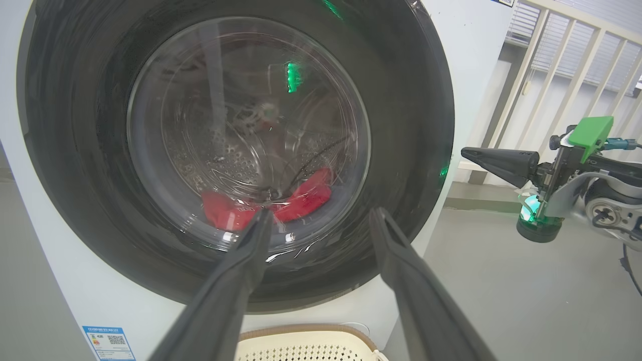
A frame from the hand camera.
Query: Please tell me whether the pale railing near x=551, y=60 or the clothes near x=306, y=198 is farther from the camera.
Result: The pale railing.
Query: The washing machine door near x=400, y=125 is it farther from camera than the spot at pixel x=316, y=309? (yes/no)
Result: No.
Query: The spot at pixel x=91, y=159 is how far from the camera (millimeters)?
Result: 266 mm.
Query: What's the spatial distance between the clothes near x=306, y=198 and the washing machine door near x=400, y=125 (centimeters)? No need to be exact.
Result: 19 cm.
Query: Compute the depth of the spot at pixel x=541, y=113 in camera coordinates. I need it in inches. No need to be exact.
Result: 48 in.
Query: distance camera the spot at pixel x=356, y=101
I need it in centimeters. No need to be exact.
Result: 29 cm.
